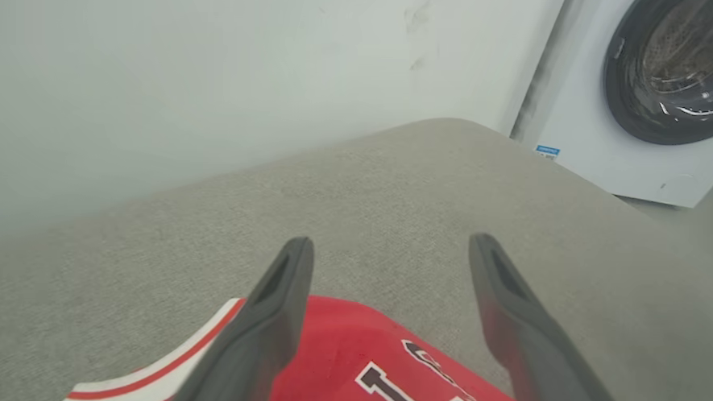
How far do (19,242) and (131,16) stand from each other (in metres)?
0.26

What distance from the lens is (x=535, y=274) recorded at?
1.136 feet

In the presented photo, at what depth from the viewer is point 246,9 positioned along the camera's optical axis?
0.53 meters

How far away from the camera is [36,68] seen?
0.43 metres

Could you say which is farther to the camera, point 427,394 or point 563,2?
point 563,2

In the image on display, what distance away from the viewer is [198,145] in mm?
578

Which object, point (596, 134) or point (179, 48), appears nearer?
point (179, 48)

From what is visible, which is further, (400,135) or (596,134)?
(596,134)

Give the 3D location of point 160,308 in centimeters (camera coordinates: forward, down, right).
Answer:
(28.1, 7.4, -13.2)

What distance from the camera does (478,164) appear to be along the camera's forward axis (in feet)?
1.69

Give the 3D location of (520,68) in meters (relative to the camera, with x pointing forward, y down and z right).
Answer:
(1.058, -0.367, 0.455)

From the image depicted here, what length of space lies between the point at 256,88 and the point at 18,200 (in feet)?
1.01

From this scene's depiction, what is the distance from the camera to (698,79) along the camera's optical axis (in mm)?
1020

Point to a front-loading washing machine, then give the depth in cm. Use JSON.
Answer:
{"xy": [699, 46], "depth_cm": 96.8}

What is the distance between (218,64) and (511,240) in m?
0.43

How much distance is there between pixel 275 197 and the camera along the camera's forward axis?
40.4 cm

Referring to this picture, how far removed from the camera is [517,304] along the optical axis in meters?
0.07

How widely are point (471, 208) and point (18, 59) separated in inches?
18.74
